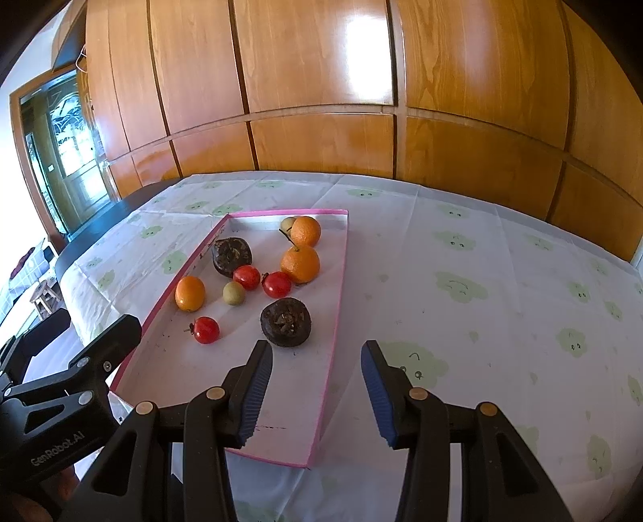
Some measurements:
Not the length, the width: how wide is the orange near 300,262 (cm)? ~4.0 cm
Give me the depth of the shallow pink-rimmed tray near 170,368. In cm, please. ~19.6 cm
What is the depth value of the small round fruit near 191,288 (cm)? ~23.5 cm
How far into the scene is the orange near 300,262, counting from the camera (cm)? ~24.6 cm
